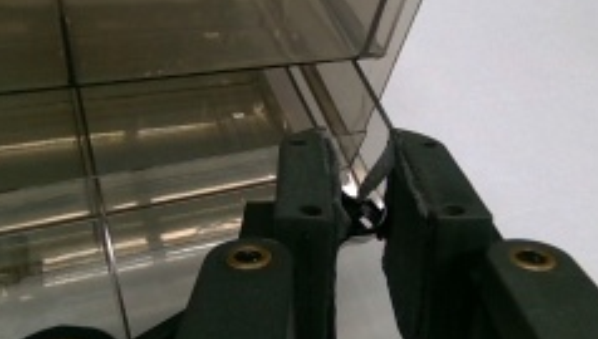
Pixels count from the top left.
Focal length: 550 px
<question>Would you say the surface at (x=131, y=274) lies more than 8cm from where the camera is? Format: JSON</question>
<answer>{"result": true}</answer>
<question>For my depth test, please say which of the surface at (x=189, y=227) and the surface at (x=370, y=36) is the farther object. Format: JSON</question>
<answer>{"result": "surface at (x=189, y=227)"}</answer>
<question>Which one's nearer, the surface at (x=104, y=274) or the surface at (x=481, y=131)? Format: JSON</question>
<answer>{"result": "surface at (x=104, y=274)"}</answer>
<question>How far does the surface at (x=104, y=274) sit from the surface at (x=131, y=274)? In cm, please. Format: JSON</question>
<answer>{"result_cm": 0.8}</answer>
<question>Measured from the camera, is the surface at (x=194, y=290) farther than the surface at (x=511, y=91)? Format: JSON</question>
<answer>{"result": false}</answer>
